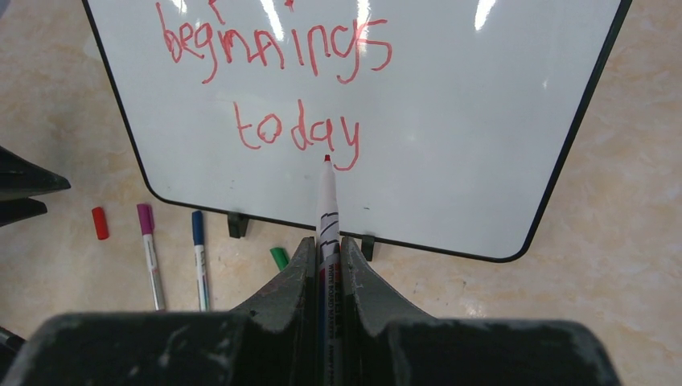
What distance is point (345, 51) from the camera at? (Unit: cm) The depth is 27.0 centimeters.
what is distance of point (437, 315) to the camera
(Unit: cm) Around 36.3 centimeters.
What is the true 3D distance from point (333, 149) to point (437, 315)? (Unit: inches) 8.0 inches
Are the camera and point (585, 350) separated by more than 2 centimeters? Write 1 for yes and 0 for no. 1
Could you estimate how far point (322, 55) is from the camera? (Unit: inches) That's 10.8 inches.
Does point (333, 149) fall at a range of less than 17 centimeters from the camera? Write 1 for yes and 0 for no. 0
